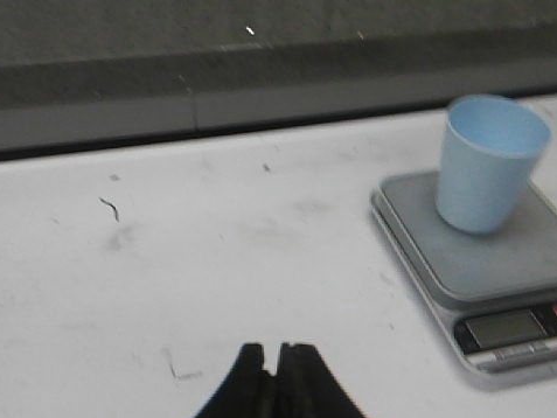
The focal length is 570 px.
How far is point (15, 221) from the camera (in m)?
0.50
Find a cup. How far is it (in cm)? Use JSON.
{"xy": [515, 140], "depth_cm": 45.2}
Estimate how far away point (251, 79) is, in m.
0.57
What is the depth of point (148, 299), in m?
0.45
